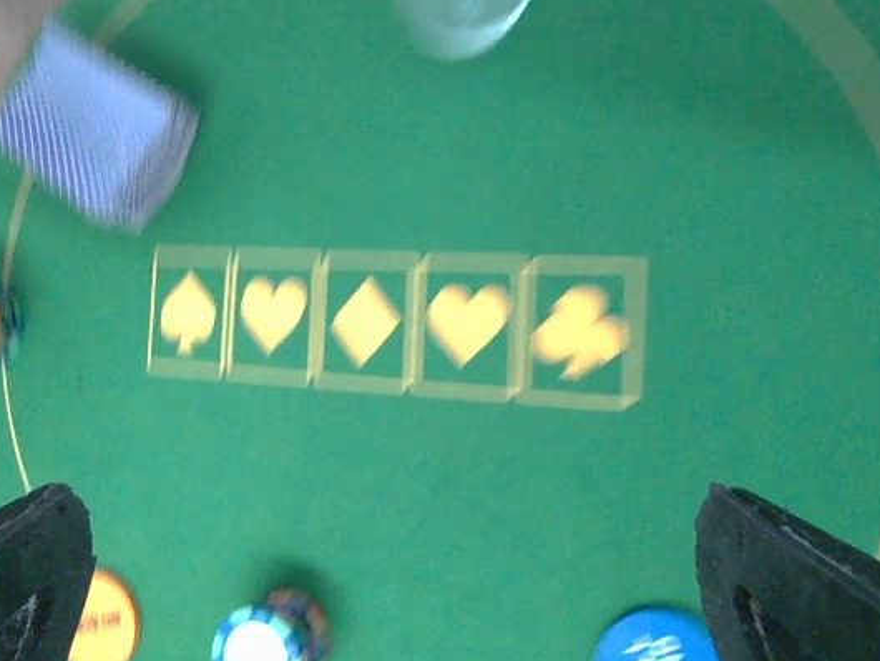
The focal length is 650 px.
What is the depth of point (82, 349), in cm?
33.3
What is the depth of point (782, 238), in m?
0.240
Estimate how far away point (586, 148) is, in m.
0.263
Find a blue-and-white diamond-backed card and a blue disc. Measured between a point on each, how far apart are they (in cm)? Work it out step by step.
Blue-and-white diamond-backed card: at (97, 130), depth: about 29.9 cm
Blue disc: at (658, 648), depth: about 24.2 cm
Difference in the image plane: about 31.6 cm
Depth difference = 29.9 - 24.2 = 5.7 cm
Straight-line distance = sqrt(difference in the image plane^2 + depth difference^2) = sqrt(31.6^2 + 5.7^2) = 32.1 cm
